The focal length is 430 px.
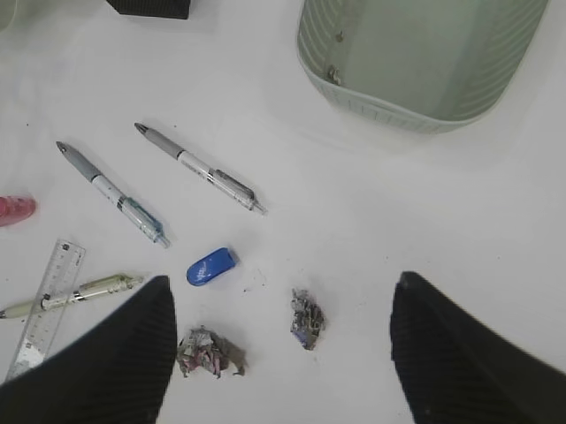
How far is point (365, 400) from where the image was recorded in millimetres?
367

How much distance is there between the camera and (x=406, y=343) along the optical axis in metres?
0.107

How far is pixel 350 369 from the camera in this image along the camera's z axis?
0.371 m

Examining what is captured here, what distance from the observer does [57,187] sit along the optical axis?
16.67 inches

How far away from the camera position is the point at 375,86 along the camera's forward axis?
389mm

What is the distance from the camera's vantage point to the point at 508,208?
1.196 feet

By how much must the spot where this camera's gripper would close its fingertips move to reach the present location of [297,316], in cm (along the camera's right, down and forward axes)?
(1.2, 7.8, 24.7)

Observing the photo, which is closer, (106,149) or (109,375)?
(109,375)

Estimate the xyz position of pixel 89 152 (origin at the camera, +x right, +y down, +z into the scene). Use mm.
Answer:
(-188, -41, 422)

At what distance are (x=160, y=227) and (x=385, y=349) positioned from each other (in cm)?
22.6

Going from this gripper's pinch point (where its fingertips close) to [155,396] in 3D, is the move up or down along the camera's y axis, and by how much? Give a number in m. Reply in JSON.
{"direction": "down", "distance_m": 0.022}

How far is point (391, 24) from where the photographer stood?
391 millimetres

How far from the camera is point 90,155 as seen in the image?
0.422m

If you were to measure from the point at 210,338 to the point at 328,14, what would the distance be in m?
0.296

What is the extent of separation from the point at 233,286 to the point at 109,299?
118 mm

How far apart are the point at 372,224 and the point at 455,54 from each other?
6.48 inches

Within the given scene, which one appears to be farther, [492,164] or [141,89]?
[141,89]

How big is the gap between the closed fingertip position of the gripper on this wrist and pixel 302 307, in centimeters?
25.8

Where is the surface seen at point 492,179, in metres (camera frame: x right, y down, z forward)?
(0.175, -0.013, 0.368)

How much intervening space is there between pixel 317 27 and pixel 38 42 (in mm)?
289

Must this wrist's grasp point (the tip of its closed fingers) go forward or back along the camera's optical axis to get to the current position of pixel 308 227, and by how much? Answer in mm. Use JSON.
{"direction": "forward", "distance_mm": 266}

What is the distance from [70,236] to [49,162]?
0.076m

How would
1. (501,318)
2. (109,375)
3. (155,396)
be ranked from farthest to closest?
(501,318), (155,396), (109,375)

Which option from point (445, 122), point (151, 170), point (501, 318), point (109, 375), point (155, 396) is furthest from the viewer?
point (151, 170)

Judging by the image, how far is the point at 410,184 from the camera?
378 mm

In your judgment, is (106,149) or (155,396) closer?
(155,396)

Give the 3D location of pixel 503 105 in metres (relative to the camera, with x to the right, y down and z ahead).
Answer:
(0.186, -0.076, 0.373)
